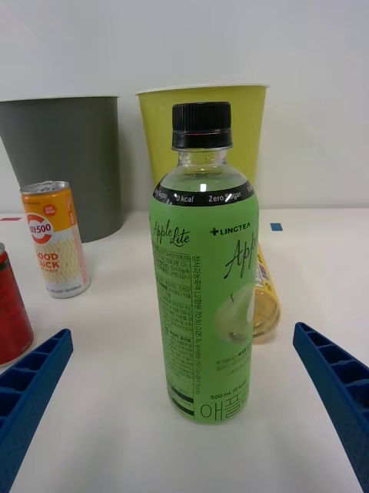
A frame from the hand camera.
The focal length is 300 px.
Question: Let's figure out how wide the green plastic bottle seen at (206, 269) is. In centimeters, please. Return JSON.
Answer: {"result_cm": 5.9}

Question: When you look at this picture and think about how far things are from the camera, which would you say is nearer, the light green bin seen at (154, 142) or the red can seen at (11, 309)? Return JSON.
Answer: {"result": "red can"}

